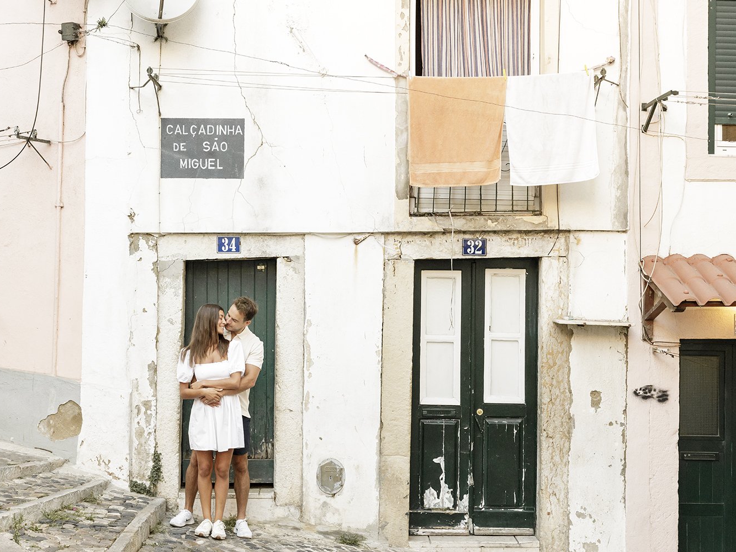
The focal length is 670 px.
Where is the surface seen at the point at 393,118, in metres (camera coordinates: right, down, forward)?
(0.24, -1.46, 6.25)

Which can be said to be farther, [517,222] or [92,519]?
[517,222]

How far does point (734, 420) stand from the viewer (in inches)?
255

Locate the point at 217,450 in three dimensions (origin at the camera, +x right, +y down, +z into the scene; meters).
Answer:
(-1.23, 1.42, 5.46)

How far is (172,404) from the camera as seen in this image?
6.18m

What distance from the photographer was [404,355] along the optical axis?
245 inches

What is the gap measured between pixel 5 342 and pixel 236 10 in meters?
3.90

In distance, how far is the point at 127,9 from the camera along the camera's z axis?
247 inches

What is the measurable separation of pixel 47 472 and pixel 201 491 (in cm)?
159

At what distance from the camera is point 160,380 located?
6189mm

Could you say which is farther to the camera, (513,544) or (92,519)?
(513,544)

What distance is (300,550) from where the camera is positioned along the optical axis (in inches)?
225

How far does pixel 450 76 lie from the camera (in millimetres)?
6568

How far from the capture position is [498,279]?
21.3 feet

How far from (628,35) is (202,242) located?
4374 mm

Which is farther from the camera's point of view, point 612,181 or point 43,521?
point 612,181

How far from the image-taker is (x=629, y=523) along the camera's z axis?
615 centimetres

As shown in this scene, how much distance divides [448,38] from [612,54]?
5.02 ft

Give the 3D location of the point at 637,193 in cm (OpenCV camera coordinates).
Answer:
(247, -76, 622)

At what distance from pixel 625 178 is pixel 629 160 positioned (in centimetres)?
17

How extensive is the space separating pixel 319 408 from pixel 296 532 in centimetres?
113
